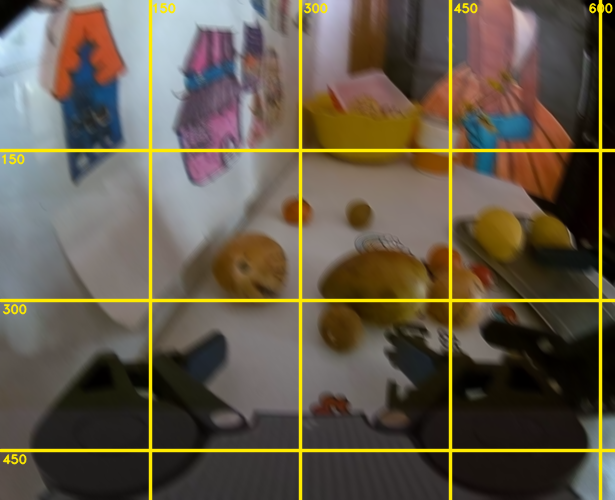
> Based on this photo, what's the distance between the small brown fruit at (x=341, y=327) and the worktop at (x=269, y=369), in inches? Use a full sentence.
The direct distance between the small brown fruit at (x=341, y=327) and the worktop at (x=269, y=369) works out to 2.0 inches.
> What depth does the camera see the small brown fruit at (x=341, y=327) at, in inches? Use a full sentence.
The estimated depth of the small brown fruit at (x=341, y=327) from the camera is 6.5 inches.
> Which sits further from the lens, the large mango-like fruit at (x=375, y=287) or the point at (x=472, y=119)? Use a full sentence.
Of the point at (x=472, y=119) and the large mango-like fruit at (x=375, y=287), the camera is farther from the point at (x=472, y=119).
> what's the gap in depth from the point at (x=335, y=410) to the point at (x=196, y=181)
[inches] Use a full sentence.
Compared with the point at (x=335, y=410), the point at (x=196, y=181) is farther from the lens by 1.3 inches.
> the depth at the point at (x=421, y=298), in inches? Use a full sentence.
The point at (x=421, y=298) lies at roughly 6.6 inches from the camera.
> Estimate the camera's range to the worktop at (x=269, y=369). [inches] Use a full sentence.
Relative to the camera, the worktop at (x=269, y=369) sits at a depth of 6.4 inches.
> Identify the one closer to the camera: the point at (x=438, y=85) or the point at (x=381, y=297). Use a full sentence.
Of the two, the point at (x=438, y=85) and the point at (x=381, y=297), the one nearest the camera is the point at (x=381, y=297).
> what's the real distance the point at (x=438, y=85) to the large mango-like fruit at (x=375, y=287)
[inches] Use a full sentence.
distance from the point at (x=438, y=85) to the large mango-like fruit at (x=375, y=287) is roughly 30.1 inches
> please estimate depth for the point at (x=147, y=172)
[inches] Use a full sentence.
The point at (x=147, y=172) appears at a camera distance of 5.1 inches.
